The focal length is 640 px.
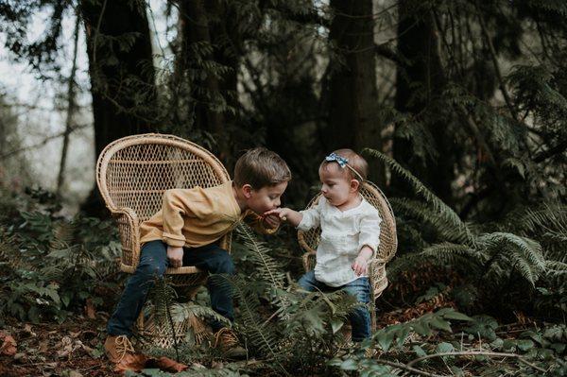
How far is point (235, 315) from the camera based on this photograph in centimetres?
454

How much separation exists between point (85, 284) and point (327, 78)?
336 centimetres

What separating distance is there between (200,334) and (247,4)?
276 centimetres

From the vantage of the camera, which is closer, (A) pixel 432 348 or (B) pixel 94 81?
(A) pixel 432 348

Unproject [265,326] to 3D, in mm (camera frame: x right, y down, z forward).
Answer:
(-98, 730, 3365)

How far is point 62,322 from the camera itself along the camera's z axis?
4164 mm

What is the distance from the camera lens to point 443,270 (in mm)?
4859

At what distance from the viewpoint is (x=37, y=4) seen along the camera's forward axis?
529 centimetres

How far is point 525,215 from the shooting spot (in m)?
4.82

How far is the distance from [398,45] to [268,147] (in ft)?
5.82

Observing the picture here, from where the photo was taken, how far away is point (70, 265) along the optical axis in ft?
14.9

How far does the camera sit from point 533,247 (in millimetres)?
3926

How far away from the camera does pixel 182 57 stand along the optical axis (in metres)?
5.18

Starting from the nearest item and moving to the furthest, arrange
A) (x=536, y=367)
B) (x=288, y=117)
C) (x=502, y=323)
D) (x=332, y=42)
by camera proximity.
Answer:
(x=536, y=367) → (x=502, y=323) → (x=332, y=42) → (x=288, y=117)

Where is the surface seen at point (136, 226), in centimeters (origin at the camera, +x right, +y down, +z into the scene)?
(-83, 21, 360)

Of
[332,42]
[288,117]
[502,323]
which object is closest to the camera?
[502,323]

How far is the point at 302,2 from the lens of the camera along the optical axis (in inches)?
213

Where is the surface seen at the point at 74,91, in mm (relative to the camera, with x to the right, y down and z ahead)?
(-2064, -960, 6270)

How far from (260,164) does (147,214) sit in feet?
3.26

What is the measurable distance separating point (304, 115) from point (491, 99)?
2.10 meters

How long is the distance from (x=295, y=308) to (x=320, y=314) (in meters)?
0.14

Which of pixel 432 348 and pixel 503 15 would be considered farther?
pixel 503 15

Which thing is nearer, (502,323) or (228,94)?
(502,323)
